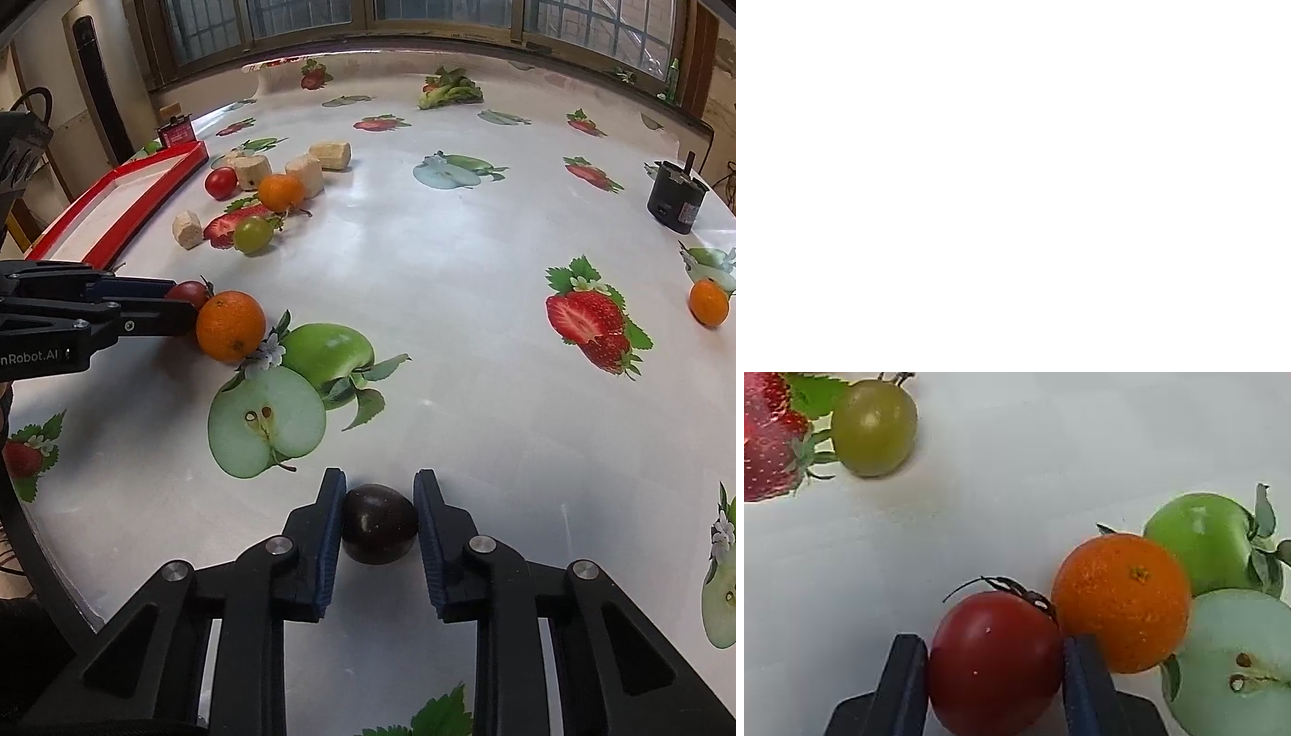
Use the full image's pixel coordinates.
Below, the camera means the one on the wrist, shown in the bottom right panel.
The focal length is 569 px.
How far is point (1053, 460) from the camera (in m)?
0.19
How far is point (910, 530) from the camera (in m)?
0.16
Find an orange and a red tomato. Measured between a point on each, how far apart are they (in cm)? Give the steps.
Orange: at (1122, 601), depth ≈ 12.9 cm
Red tomato: at (995, 667), depth ≈ 11.4 cm
Difference in the image plane ≈ 3.2 cm
Depth difference = 12.9 − 11.4 = 1.5 cm
Total distance = √(difference in the image plane² + depth difference²) = √(3.2² + 1.5²) = 3.5 cm
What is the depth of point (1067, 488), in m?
0.18
